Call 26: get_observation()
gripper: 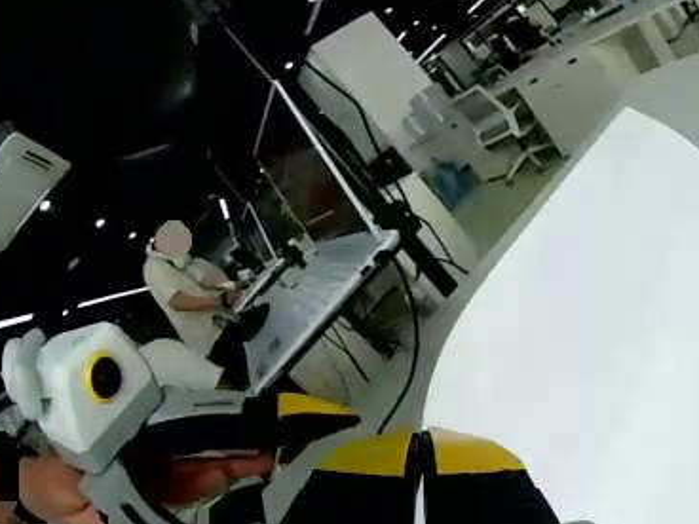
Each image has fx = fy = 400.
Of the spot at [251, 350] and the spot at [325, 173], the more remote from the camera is the spot at [251, 350].
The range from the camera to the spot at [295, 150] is 54.6 cm.
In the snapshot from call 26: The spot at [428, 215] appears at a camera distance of 199.2 cm.
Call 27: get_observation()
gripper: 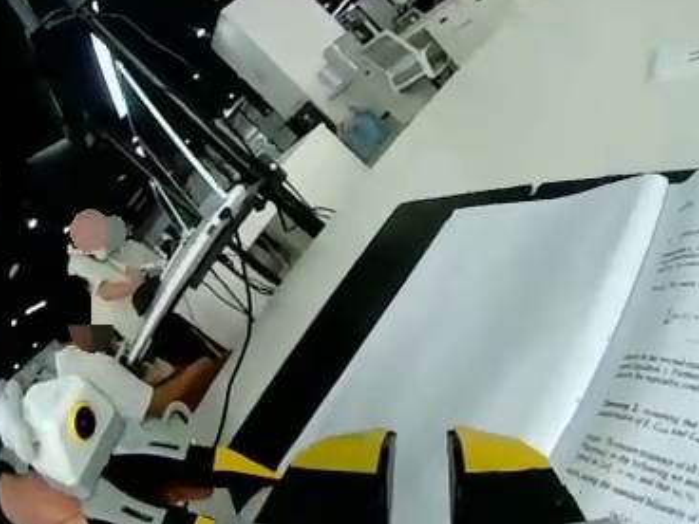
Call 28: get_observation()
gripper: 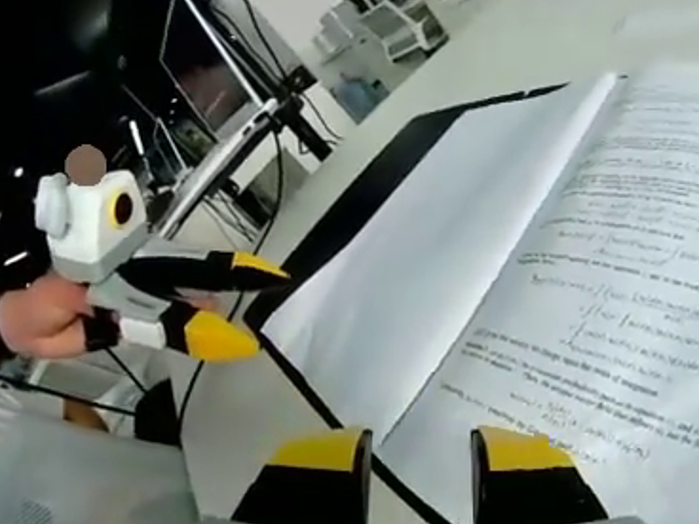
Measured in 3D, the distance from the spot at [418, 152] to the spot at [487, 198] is 16.1 cm.
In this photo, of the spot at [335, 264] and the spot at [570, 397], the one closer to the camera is the spot at [570, 397].
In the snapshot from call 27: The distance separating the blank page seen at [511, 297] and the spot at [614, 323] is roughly 6.8 cm.
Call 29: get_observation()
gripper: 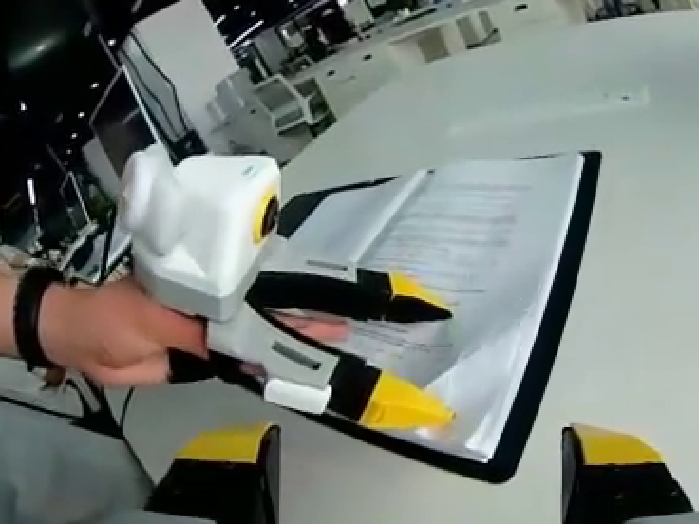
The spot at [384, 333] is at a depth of 28.1 cm.
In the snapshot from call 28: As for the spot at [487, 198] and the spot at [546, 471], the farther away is the spot at [487, 198].
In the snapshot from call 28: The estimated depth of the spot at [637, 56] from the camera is 23.8 cm.
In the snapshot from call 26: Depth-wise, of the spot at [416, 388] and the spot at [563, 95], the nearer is the spot at [416, 388].
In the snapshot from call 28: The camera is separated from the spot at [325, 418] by 21.9 cm.
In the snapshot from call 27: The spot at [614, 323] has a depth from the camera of 12.9 cm.
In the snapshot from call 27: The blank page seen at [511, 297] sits 19.5 cm from the camera.
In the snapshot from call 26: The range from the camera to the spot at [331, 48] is 424.9 cm.
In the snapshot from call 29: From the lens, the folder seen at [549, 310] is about 22.7 cm away.
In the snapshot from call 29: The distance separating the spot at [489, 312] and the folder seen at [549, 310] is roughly 3.9 cm.
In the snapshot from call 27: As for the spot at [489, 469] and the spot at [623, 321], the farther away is the spot at [623, 321].
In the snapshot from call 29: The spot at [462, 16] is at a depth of 214.1 cm.
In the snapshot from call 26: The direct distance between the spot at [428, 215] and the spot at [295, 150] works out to 152.4 cm.
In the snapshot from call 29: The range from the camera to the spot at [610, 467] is 6.6 cm.
